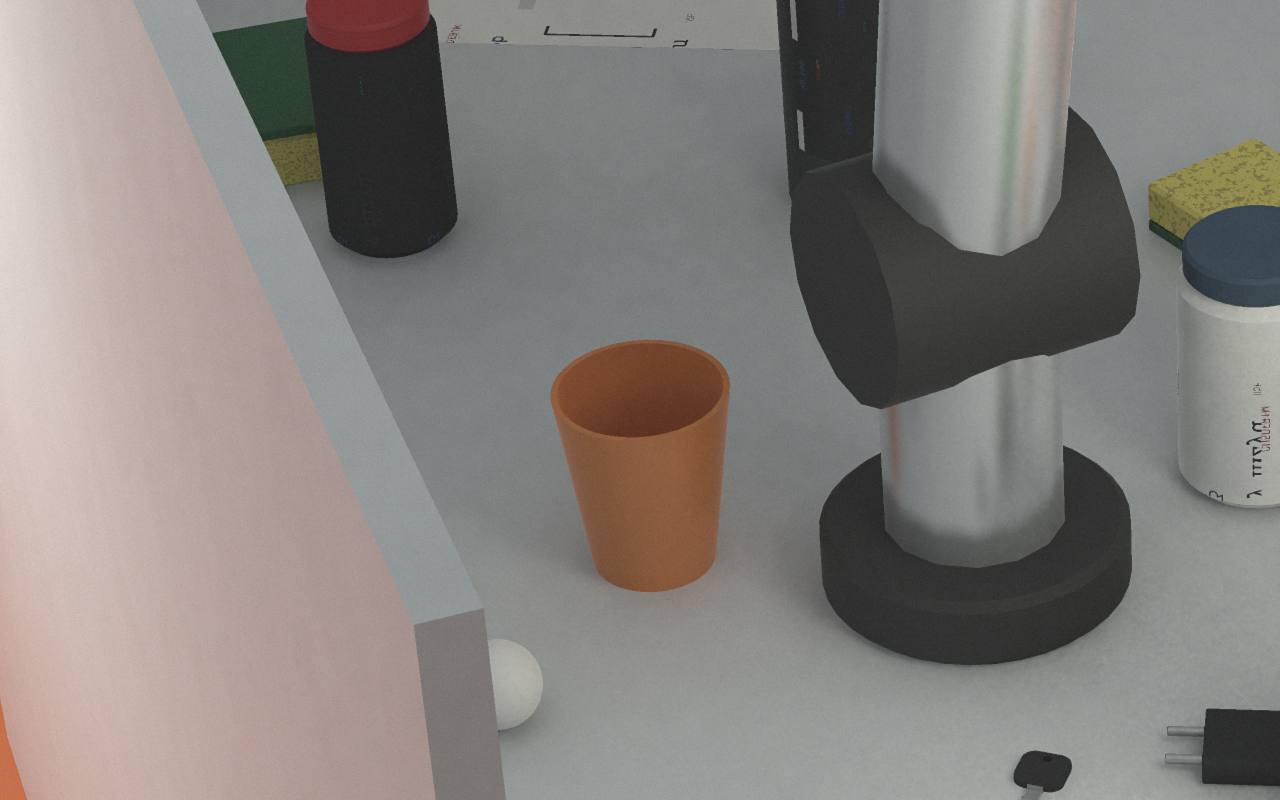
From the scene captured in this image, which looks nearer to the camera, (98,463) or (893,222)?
(893,222)

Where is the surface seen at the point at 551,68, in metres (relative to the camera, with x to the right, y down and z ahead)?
(-0.048, -0.179, 2.553)

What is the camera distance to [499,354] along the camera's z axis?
2325 mm

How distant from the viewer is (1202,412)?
214.9 cm

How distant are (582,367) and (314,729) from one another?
0.605 m

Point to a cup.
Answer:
(646, 458)

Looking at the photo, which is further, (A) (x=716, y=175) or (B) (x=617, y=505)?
(A) (x=716, y=175)

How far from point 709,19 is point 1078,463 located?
519mm

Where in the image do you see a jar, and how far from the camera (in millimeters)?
(381, 124), 2355 millimeters

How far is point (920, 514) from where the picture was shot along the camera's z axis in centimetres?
208.6

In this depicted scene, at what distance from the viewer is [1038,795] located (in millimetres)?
2008

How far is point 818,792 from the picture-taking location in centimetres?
202.5

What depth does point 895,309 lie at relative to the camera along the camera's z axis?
78.04 inches

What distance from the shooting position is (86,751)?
2583 mm

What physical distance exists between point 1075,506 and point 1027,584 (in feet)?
0.203

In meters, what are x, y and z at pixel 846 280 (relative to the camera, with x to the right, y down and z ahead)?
(0.088, -0.051, 2.023)

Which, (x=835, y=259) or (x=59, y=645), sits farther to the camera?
(x=59, y=645)

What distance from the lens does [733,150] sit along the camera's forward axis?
8.099ft

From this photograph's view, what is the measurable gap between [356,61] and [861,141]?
25.5 centimetres
